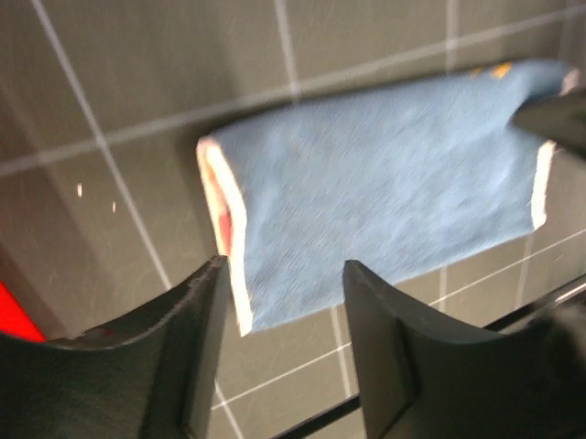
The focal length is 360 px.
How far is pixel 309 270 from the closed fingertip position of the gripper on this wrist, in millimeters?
88

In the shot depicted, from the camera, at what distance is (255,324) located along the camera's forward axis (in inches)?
9.14

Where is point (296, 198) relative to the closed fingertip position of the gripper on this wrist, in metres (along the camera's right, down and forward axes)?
(0.005, -0.031, 0.061)

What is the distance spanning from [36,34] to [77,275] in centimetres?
12.0

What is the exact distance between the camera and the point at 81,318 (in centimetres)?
21.0

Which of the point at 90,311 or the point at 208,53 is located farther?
the point at 90,311

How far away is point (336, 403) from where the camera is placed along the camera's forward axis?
341mm

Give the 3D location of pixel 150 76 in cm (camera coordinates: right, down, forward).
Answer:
(-6.9, -7.0, 17.2)

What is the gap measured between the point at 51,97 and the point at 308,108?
0.404ft

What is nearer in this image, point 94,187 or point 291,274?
point 94,187

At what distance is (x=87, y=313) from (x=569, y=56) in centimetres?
37.7

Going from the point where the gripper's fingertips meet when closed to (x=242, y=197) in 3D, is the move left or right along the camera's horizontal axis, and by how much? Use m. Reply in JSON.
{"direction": "left", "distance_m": 0.024}

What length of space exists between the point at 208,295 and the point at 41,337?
15.0 cm

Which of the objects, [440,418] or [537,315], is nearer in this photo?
[440,418]

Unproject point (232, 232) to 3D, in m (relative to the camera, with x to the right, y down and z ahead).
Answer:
(-0.034, 0.006, 0.197)

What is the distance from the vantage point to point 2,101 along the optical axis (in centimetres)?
15.5

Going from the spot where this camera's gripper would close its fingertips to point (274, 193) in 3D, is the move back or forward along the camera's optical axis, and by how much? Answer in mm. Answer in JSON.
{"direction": "forward", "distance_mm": 53}

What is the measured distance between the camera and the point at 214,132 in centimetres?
19.1

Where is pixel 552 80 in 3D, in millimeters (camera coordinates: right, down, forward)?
(181, -99, 248)

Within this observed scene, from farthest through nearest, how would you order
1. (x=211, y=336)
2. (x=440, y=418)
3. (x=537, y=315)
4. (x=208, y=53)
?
1. (x=537, y=315)
2. (x=208, y=53)
3. (x=211, y=336)
4. (x=440, y=418)

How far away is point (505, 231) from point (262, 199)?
0.691 ft

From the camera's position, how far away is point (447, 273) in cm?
32.1

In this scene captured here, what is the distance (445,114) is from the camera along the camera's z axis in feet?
0.731

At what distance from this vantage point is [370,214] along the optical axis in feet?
0.771

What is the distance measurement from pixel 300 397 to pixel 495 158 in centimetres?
25.2

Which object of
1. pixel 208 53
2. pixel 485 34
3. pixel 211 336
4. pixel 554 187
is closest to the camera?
pixel 211 336

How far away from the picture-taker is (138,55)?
16.7 centimetres
